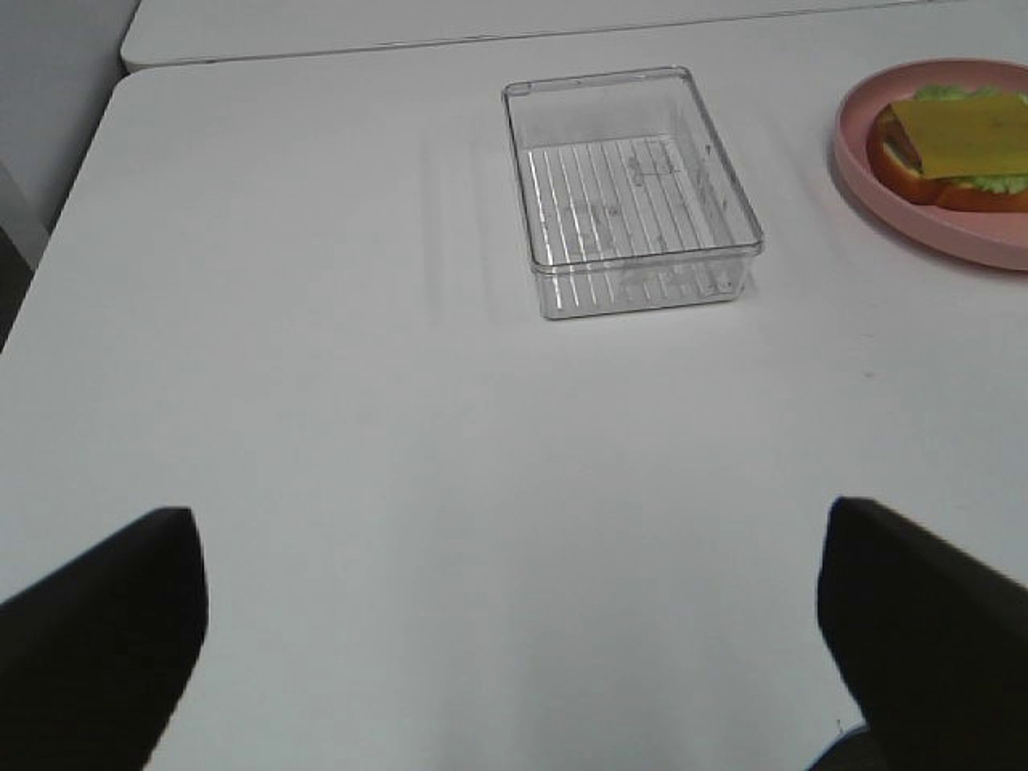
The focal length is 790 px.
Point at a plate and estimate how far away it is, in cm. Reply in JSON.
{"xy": [948, 225], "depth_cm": 48.1}
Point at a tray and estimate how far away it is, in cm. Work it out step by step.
Position in the image: (635, 193)
Endpoints: (523, 208), (735, 172)
Apparent size = sqrt((735 - 523)^2 + (208 - 172)^2) = 215 px
Physical size ≈ 14.3 cm
Distance = focal length * physical size / apparent size = 790 * 14.3 / 215 = 52.5 cm
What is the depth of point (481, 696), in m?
0.341
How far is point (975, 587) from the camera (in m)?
0.090
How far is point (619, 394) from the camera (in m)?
0.444
